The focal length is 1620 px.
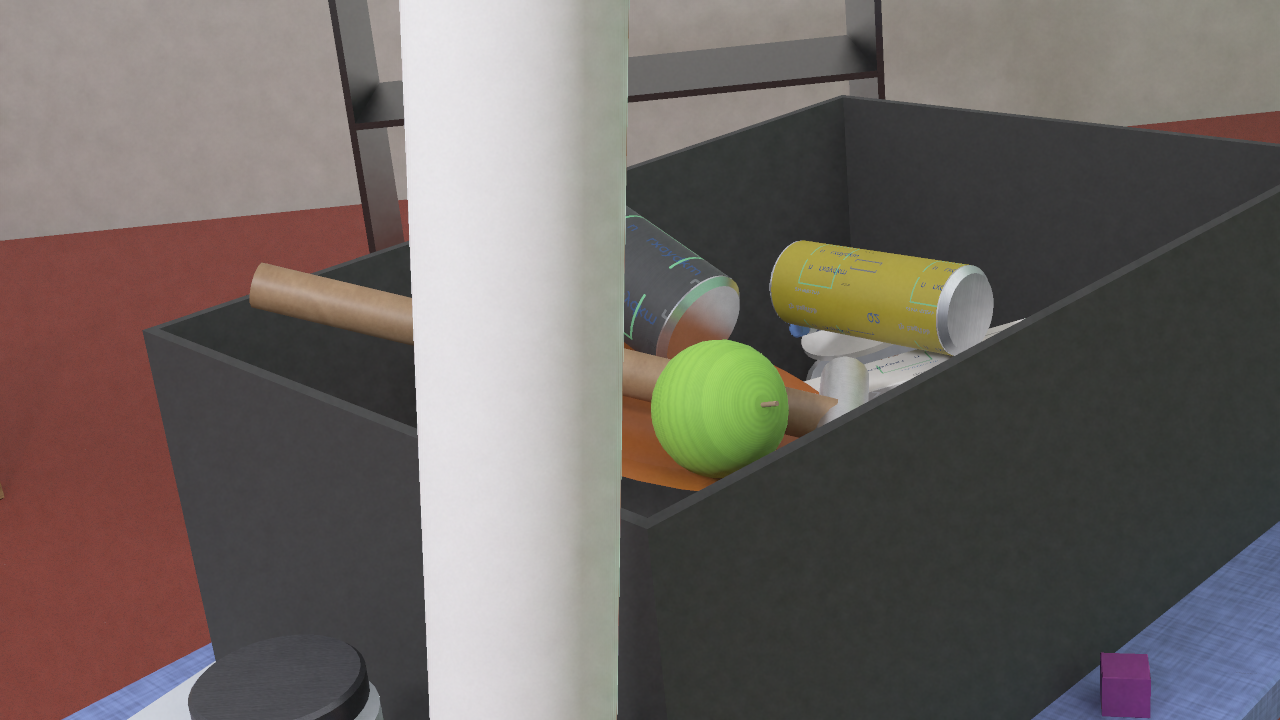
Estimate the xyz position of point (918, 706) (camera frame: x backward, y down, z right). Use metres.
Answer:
(-0.770, 0.164, 0.132)

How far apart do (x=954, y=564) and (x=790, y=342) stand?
0.52 metres

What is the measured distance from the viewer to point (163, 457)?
2.84 m

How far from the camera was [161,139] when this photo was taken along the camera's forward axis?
4235 millimetres

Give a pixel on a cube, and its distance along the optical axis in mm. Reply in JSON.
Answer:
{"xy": [1125, 685], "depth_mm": 836}

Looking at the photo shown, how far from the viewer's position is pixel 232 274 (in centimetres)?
382.7

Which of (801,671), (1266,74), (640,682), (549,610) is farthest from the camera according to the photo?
(1266,74)

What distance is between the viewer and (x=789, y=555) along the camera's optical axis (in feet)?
2.22

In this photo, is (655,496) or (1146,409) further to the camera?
(655,496)

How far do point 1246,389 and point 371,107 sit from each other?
1.56m

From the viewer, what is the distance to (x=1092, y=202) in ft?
3.68

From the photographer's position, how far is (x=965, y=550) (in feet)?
2.53

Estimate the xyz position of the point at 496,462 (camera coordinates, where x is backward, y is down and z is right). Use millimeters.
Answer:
(-486, 31, -43)

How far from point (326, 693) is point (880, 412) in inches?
10.38

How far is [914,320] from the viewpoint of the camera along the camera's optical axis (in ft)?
3.04

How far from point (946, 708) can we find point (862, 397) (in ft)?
0.55

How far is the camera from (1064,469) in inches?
32.30
